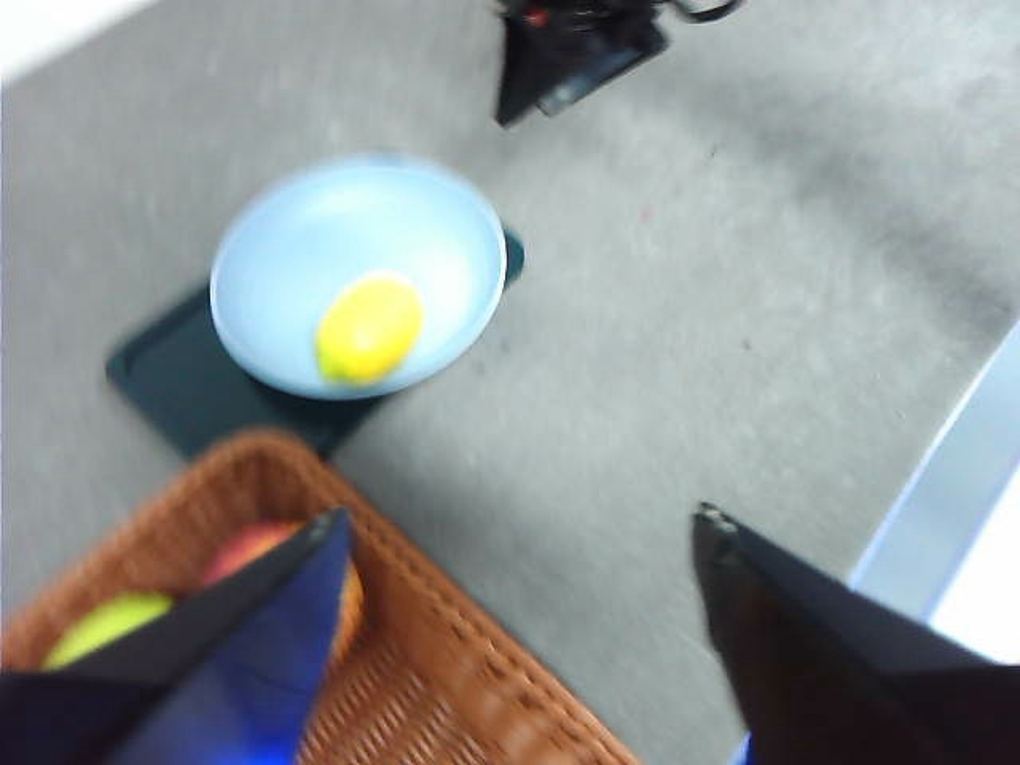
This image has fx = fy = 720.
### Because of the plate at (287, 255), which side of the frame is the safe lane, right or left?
right

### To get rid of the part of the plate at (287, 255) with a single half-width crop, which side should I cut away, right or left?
left

